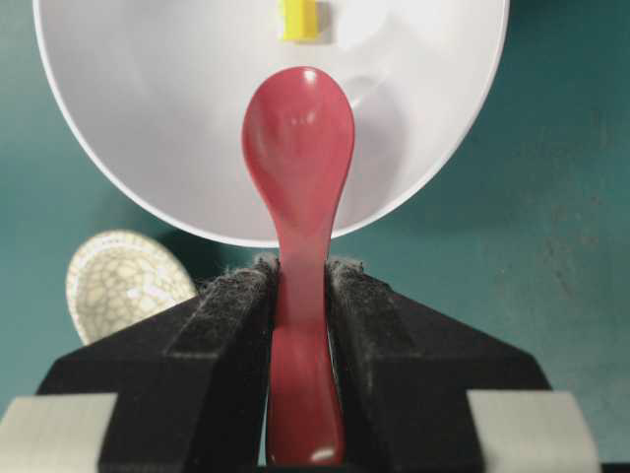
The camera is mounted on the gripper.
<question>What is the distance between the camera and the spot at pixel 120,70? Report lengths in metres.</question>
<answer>0.227</answer>
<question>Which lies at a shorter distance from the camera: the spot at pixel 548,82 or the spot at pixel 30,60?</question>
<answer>spot at pixel 548,82</answer>
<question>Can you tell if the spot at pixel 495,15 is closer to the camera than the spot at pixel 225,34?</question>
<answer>yes</answer>
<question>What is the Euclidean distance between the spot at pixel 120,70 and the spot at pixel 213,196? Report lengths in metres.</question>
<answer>0.055</answer>
